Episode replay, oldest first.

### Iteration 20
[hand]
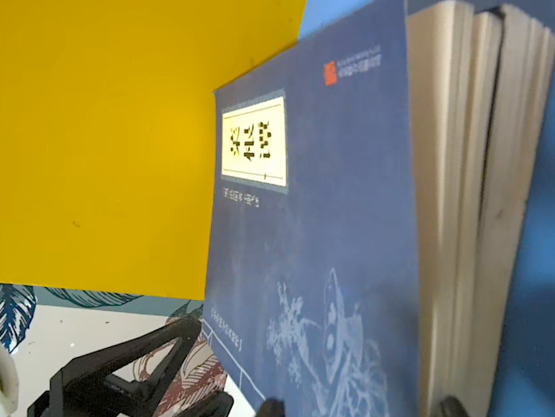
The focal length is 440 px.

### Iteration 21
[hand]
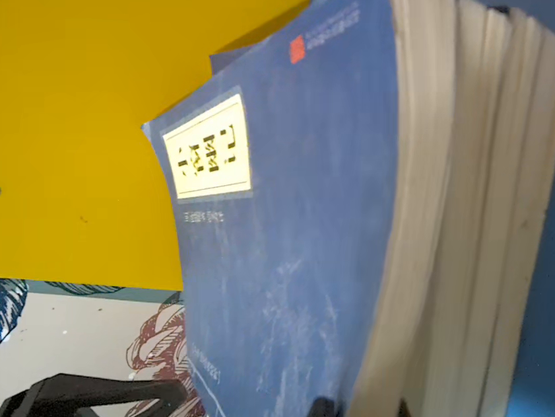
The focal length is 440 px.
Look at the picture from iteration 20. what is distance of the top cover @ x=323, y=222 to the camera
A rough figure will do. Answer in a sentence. Relative to the camera, the top cover @ x=323, y=222 sits at a depth of 13 centimetres.
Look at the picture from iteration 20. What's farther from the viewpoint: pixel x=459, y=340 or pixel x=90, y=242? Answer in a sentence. Out of pixel x=459, y=340 and pixel x=90, y=242, the one further from the camera is pixel x=90, y=242.
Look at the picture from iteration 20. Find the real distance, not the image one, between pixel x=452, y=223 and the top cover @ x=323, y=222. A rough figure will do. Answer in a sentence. The distance from pixel x=452, y=223 to the top cover @ x=323, y=222 is 4 centimetres.
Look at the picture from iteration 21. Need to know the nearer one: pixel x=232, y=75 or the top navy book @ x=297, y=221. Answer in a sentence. Between pixel x=232, y=75 and the top navy book @ x=297, y=221, the one that comes first in depth is the top navy book @ x=297, y=221.
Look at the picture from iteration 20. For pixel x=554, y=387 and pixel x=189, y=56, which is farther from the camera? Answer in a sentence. Of pixel x=554, y=387 and pixel x=189, y=56, the one farther from the camera is pixel x=189, y=56.
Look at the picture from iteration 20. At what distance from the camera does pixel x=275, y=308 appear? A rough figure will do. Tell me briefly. Along the camera's viewing axis, pixel x=275, y=308 is 16 centimetres out.
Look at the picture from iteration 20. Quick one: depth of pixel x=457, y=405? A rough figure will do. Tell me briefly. The distance from the camera to pixel x=457, y=405 is 9 centimetres.
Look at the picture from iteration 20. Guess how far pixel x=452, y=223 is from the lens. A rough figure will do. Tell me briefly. Pixel x=452, y=223 has a depth from the camera of 9 centimetres.
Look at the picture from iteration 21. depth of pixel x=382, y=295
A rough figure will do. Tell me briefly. Looking through the camera, pixel x=382, y=295 is about 8 centimetres away.
